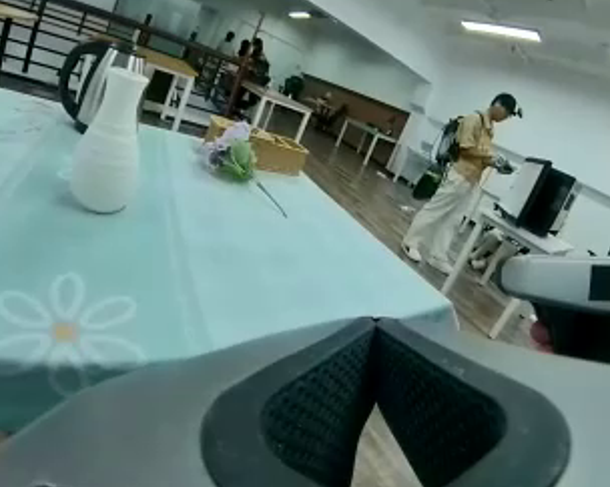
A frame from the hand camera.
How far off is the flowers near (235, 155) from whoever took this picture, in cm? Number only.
68.6

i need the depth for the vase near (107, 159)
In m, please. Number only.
0.372

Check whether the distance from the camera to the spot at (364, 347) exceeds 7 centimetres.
Yep.

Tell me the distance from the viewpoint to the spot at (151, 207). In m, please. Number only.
0.482

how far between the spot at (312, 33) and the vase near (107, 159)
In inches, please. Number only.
219.0

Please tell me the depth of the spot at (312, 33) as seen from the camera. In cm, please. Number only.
459.2

